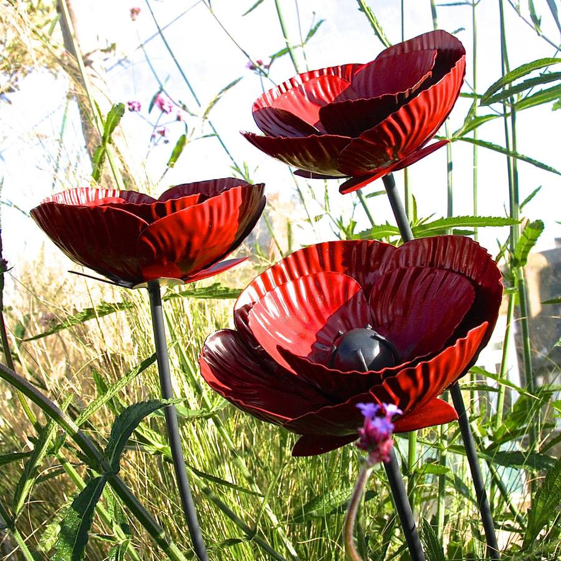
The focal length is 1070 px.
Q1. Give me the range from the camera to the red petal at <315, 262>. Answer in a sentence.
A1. The depth at the red petal at <315, 262> is 53.2 centimeters.

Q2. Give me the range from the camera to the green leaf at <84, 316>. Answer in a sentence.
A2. The depth at the green leaf at <84, 316> is 82.0 centimeters.

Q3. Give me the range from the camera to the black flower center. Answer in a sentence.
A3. The depth at the black flower center is 47.3 centimeters.

